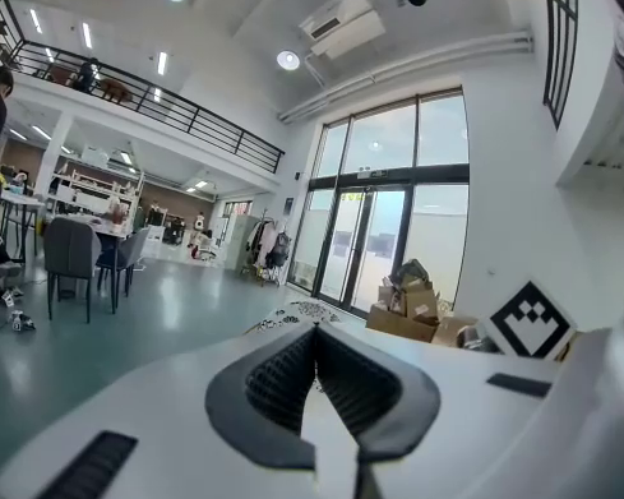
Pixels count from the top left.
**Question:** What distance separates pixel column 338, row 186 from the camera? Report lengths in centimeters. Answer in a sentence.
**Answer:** From the lens, pixel column 338, row 186 is about 399.0 cm away.

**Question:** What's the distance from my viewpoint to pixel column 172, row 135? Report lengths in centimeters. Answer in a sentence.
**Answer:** Pixel column 172, row 135 is at a depth of 301.3 cm.

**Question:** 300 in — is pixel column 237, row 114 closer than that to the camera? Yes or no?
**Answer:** Yes.

